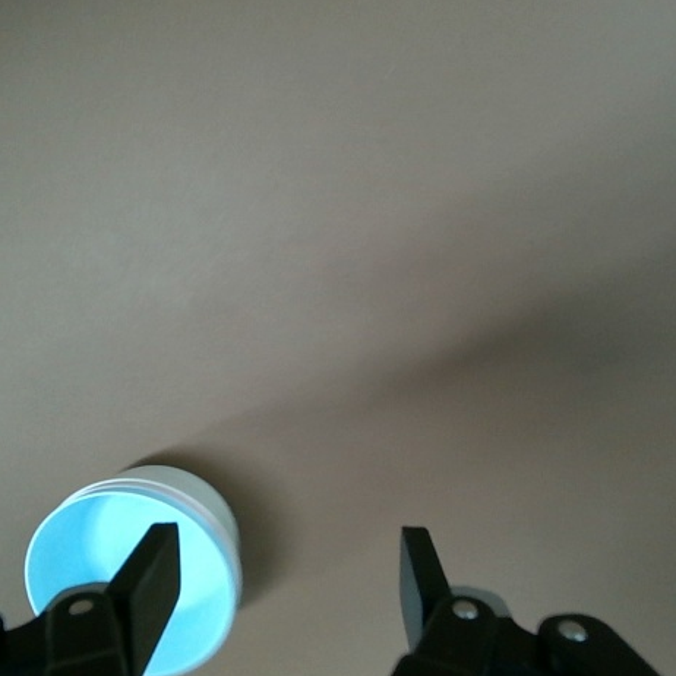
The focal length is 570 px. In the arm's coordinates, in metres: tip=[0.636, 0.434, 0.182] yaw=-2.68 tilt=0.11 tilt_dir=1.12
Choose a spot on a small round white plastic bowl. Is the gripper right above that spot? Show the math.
Small round white plastic bowl: pixel (87, 539)
Spot straight below the gripper: (335, 388)
Error right in the picture ≈ -0.152 m
Error up in the picture ≈ -0.090 m
Picture right, in the arm's axes = (cos(yaw), sin(yaw)) = (cos(-2.68), sin(-2.68)) = (-0.895, -0.445)
Picture up, in the arm's axes = (-sin(yaw), cos(yaw)) = (0.445, -0.895)
Move = error right * picture right + error up * picture up = -0.152 * (-0.895, -0.445) + (-0.090) * (0.445, -0.895) = (0.096, 0.148) m
New position = tip + move = (0.636, 0.434) + (0.096, 0.148) = (0.732, 0.582) m
Length of the move = sqrt(0.096^2 + 0.148^2) = 0.176 m
Lined up (within 0.02 m)? 0.176 >= 0.02, so no
